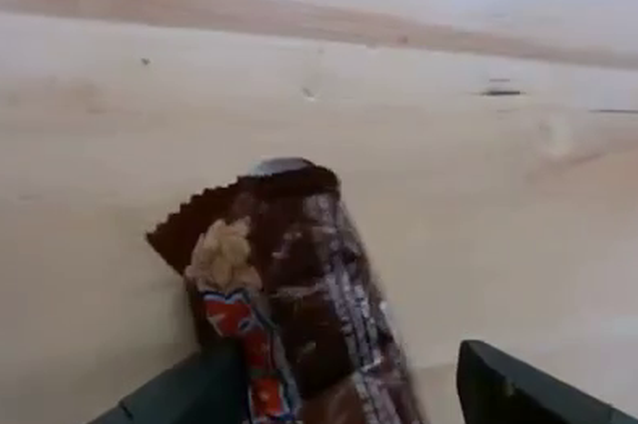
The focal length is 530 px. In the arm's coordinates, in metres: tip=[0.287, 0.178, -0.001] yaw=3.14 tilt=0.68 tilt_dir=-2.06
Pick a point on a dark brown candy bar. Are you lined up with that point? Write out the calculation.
Dark brown candy bar: pixel (327, 329)
Going straight down, the gripper lands at: (354, 367)
Error right in the picture: about -0.013 m
Error up in the picture: about 0.005 m
Picture right, in the arm's axes = (cos(yaw), sin(yaw)) = (cos(3.14), sin(3.14)) = (-1.000, 0.002)
Picture up, in the arm's axes = (-sin(yaw), cos(yaw)) = (-0.002, -1.000)
Move = error right * picture right + error up * picture up = -0.013 * (-1.000, 0.002) + 0.005 * (-0.002, -1.000) = (0.013, -0.005) m
Target = tip + move = (0.287, 0.178) + (0.013, -0.005) = (0.300, 0.173) m
Distance to move = sqrt(0.013^2 + (-0.005)^2) = 0.014 m
Lined up (within 0.02 m)? 0.014 < 0.02, so yes
